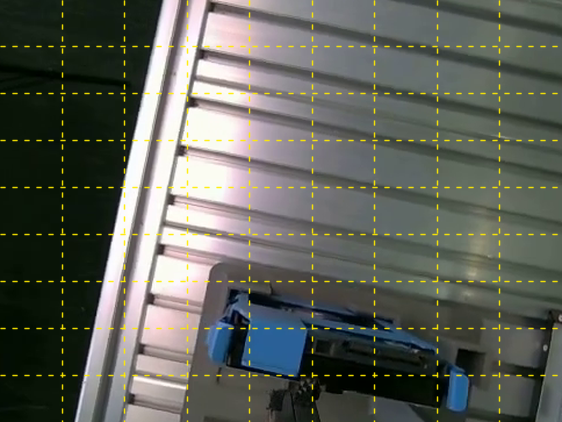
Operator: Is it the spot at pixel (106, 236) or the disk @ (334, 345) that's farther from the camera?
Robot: The spot at pixel (106, 236)
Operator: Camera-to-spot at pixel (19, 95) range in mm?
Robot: ~1133 millimeters
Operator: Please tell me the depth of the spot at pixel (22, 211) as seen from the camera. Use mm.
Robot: ~1111 millimeters
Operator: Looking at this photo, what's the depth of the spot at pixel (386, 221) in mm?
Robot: ~365 millimeters
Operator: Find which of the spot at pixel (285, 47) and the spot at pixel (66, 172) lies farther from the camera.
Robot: The spot at pixel (66, 172)
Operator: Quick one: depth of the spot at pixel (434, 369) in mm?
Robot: ~207 millimeters
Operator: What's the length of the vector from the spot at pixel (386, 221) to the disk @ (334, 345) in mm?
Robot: ~177 millimeters
